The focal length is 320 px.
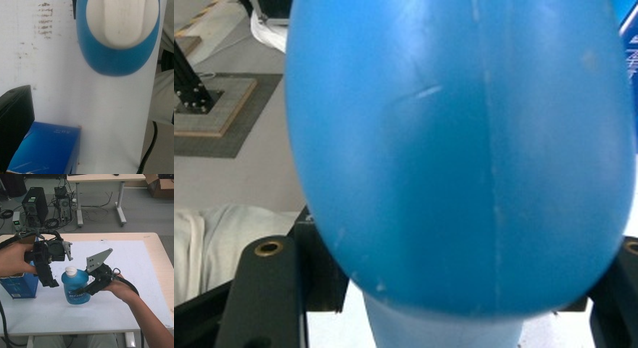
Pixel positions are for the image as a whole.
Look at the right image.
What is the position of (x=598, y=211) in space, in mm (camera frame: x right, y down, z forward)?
(33, 6, 55)

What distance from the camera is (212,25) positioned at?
1.977 metres

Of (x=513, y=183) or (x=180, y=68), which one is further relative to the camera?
(x=180, y=68)

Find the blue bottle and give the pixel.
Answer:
(460, 145)

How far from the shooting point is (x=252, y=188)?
1.122 metres

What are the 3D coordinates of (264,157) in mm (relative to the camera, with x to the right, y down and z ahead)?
(-549, -65, 1220)

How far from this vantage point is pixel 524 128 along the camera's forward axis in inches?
1.90

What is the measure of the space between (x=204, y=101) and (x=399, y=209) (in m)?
1.637

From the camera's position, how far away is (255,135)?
1302 mm

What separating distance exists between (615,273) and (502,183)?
0.039 metres

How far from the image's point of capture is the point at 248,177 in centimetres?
115.9

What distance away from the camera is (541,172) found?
5.0 cm

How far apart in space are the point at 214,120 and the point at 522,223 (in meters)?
1.544

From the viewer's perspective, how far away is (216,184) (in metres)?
1.142

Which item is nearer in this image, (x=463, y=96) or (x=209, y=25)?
(x=463, y=96)

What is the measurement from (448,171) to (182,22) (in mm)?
2648

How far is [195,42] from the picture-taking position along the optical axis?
180.8cm

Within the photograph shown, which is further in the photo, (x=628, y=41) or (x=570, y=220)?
(x=628, y=41)
